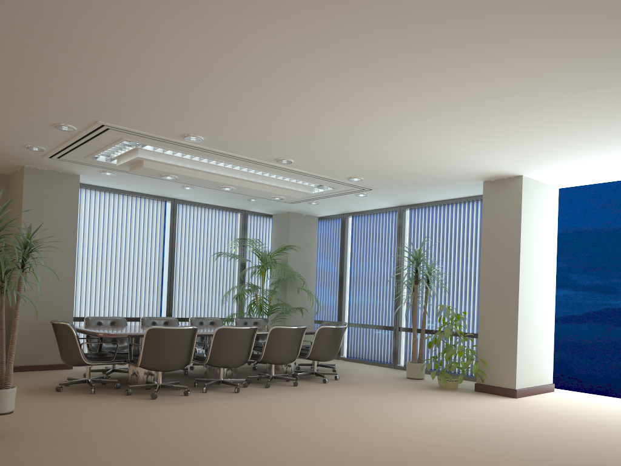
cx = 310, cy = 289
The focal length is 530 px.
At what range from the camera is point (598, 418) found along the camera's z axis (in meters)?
6.13

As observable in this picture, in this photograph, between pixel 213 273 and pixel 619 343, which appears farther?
pixel 619 343

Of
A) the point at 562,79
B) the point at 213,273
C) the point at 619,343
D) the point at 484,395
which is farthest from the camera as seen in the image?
the point at 619,343

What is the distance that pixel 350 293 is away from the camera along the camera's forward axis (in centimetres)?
1114

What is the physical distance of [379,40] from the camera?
12.1 ft

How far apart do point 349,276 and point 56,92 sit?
7.18 meters

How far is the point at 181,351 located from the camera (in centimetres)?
637

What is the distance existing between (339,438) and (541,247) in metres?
4.64

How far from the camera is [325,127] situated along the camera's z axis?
5.62m

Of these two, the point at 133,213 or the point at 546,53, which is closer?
the point at 546,53

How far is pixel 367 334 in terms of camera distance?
419 inches

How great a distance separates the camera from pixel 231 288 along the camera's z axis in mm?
11161

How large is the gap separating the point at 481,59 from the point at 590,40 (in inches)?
28.1

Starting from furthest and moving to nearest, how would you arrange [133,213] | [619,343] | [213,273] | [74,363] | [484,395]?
1. [619,343]
2. [213,273]
3. [133,213]
4. [484,395]
5. [74,363]

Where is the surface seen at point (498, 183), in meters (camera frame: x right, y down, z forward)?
(2.67, -1.51, 7.58)

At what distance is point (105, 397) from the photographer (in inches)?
245

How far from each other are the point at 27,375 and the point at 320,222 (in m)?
6.67

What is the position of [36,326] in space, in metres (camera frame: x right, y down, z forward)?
(-4.11, 0.54, 8.01)

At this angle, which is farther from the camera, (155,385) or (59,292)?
(59,292)

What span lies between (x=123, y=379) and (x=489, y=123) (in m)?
5.75

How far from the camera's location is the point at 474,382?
859 centimetres

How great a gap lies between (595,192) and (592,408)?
27611mm

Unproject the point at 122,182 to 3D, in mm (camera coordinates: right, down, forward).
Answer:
(-3126, -1775, 8878)
